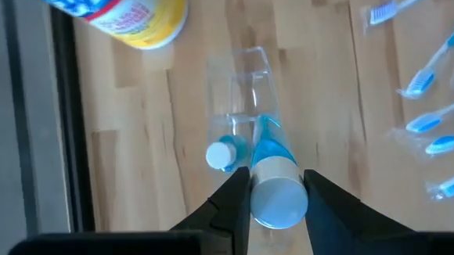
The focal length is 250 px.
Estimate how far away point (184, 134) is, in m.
0.320
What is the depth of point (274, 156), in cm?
11.1
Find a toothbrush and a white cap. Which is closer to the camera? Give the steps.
Toothbrush: at (426, 121), depth ≈ 27.2 cm
White cap: at (279, 195), depth ≈ 9.2 cm
Depths: 9.2 < 27.2
Closer: white cap
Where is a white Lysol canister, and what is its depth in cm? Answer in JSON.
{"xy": [142, 16], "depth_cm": 25.1}
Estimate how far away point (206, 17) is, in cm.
31.4
